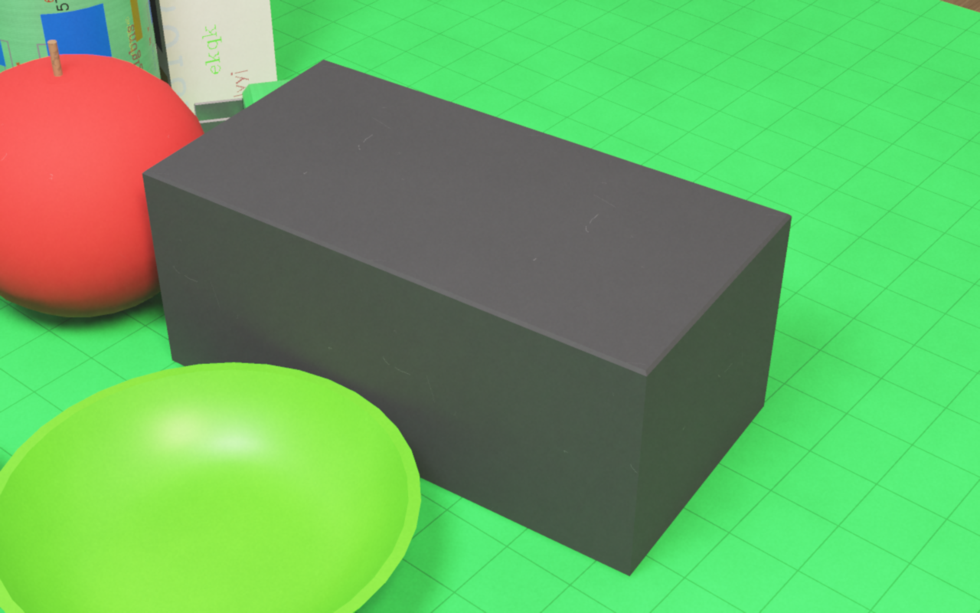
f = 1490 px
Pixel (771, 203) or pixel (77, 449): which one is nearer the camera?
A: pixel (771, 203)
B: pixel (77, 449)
B: pixel (77, 449)
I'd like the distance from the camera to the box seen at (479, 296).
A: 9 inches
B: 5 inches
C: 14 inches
C: 14 inches
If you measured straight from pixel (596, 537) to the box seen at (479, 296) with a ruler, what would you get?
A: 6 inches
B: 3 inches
B: 3 inches
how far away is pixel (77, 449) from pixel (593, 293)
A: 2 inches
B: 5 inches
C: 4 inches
B: 5 inches
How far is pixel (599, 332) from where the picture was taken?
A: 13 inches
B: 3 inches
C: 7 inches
A: 13 inches
